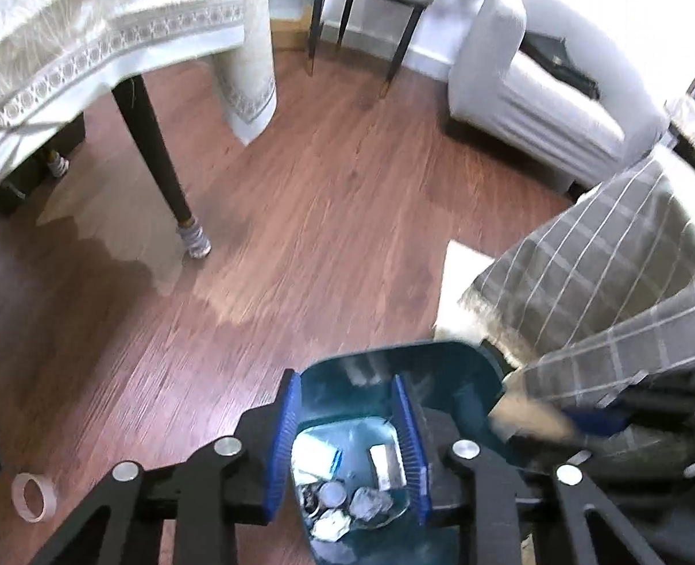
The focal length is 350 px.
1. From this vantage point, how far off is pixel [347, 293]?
68.7 cm
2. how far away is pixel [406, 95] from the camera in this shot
124.1 cm
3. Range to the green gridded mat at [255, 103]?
This photo doesn't show any green gridded mat.
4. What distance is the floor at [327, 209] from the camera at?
80.0 cm
